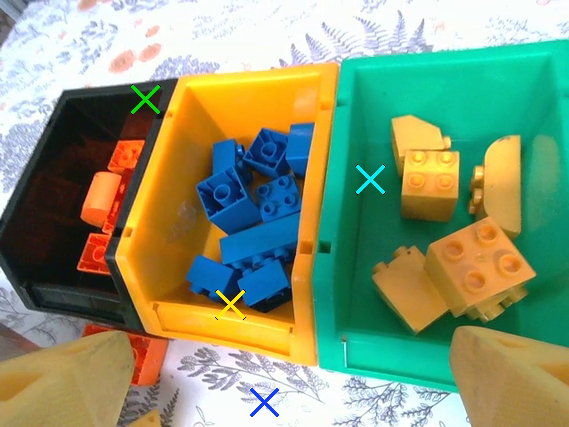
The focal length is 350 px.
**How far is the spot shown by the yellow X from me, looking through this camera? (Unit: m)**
0.243

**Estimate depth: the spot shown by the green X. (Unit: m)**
0.271

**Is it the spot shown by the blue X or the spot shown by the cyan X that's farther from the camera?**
spot shown by the cyan X

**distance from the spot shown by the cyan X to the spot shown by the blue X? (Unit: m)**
0.171

